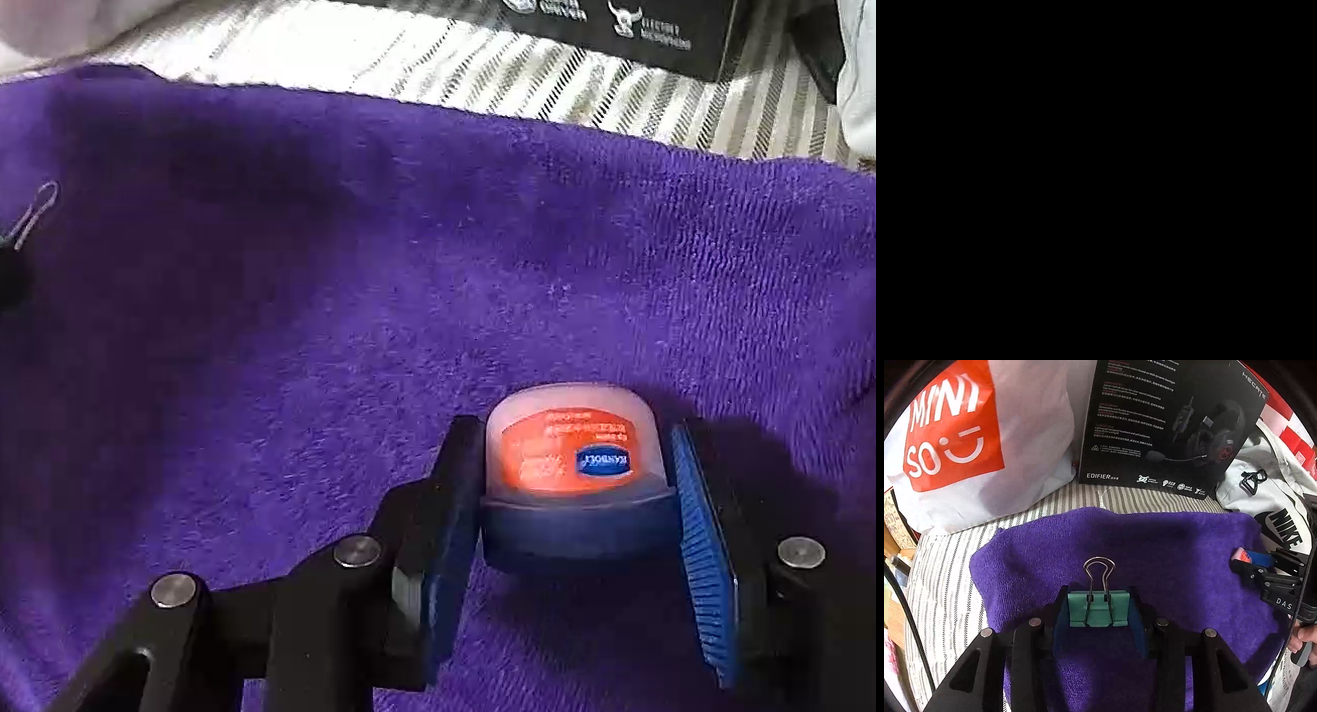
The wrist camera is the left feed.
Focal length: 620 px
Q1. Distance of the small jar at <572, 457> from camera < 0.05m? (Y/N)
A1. N

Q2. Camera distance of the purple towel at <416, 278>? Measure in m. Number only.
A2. 0.146

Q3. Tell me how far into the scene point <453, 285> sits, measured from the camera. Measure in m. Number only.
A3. 0.143

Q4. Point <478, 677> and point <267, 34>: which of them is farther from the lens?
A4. point <267, 34>

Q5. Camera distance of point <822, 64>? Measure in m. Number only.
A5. 0.147

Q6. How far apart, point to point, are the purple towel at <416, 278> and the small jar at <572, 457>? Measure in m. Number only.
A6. 0.062

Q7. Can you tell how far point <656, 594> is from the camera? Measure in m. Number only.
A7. 0.111

